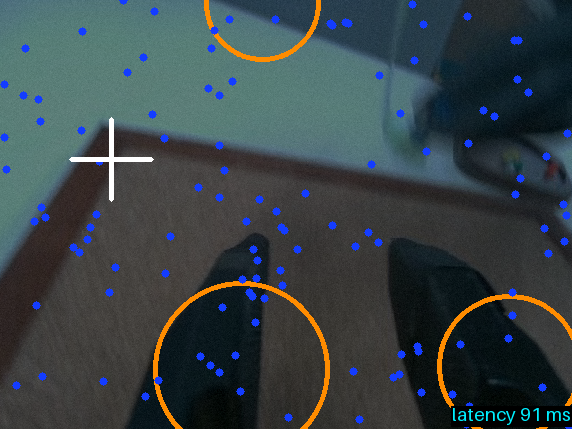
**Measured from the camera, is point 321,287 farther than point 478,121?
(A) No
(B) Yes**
(B) Yes

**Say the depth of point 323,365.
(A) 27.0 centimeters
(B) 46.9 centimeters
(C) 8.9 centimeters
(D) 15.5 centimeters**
(D) 15.5 centimeters

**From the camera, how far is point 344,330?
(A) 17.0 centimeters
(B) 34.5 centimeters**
(A) 17.0 centimeters

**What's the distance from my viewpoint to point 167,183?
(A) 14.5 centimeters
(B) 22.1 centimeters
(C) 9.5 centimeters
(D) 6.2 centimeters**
(B) 22.1 centimeters

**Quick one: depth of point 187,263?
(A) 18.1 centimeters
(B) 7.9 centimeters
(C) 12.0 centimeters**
(A) 18.1 centimeters

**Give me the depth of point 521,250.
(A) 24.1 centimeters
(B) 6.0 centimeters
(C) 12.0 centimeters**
(A) 24.1 centimeters

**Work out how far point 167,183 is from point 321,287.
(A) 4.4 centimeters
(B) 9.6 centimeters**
(B) 9.6 centimeters

